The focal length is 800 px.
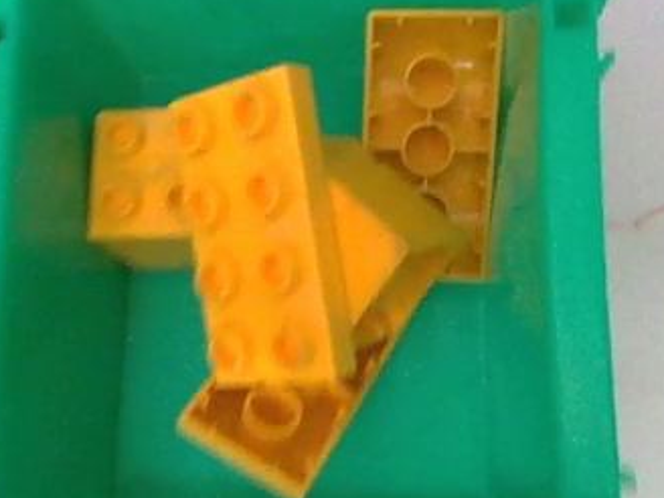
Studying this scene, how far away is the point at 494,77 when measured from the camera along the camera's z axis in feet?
0.644

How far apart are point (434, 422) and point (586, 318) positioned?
0.079 meters

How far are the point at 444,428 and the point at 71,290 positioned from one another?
10.0 centimetres

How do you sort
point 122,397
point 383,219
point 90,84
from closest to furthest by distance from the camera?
1. point 383,219
2. point 90,84
3. point 122,397

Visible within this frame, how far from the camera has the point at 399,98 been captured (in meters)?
0.201

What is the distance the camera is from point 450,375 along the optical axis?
209mm

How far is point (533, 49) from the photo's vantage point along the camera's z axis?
6.18 inches

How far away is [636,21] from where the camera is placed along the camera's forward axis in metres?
0.229

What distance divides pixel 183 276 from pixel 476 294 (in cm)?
7.9

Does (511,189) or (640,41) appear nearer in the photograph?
(511,189)

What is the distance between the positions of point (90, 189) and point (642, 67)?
5.94 inches

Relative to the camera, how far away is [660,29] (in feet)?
0.748

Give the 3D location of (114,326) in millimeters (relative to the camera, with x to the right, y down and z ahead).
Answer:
(-58, 21, 206)

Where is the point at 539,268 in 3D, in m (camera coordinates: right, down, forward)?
(0.037, 0.004, 0.147)

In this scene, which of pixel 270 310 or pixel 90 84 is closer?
pixel 270 310

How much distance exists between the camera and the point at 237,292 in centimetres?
16.6

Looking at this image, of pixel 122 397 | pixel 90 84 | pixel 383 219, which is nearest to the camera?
pixel 383 219

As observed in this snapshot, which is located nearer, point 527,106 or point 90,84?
point 527,106

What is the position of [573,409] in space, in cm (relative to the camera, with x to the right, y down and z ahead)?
(4.0, 2.7, 13.4)

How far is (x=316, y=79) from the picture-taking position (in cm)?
22.7

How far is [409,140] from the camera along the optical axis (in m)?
0.202

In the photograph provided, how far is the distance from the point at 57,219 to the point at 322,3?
81 millimetres

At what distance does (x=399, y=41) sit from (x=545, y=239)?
0.253ft
